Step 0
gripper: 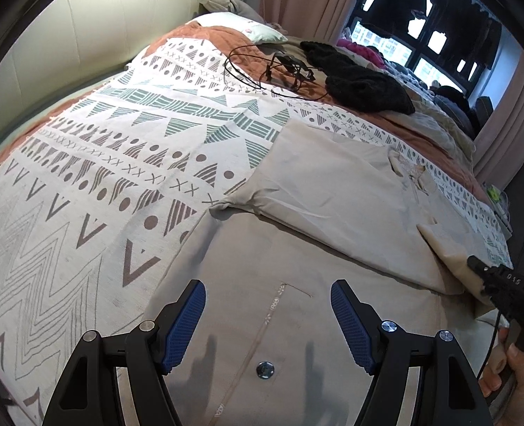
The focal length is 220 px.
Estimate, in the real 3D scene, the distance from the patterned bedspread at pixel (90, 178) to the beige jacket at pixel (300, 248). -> roughly 283 mm
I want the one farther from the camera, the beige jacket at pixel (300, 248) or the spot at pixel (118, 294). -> the beige jacket at pixel (300, 248)
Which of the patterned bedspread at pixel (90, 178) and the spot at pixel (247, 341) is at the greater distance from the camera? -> the patterned bedspread at pixel (90, 178)
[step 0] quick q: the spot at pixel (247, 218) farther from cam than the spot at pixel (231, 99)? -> no
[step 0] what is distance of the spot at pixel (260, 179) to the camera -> roughly 260 mm
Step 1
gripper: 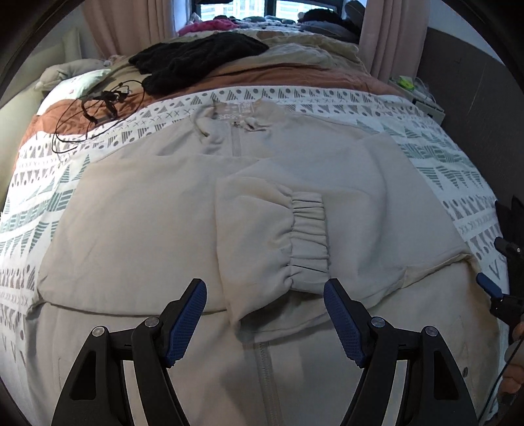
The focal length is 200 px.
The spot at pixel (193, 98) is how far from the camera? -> roughly 412 mm
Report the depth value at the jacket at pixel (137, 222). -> roughly 217 mm
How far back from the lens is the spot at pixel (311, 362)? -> roughly 138 mm
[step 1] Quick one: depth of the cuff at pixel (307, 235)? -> roughly 162 mm
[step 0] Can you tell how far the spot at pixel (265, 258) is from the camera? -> roughly 205 mm
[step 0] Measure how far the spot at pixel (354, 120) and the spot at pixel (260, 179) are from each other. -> roughly 475 mm
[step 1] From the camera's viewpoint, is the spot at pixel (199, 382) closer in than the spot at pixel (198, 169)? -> yes
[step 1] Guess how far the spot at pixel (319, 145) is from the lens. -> roughly 314 mm
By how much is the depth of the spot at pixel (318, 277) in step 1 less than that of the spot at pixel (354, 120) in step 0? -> 420 mm
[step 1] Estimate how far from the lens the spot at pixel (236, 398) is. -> roughly 119 mm
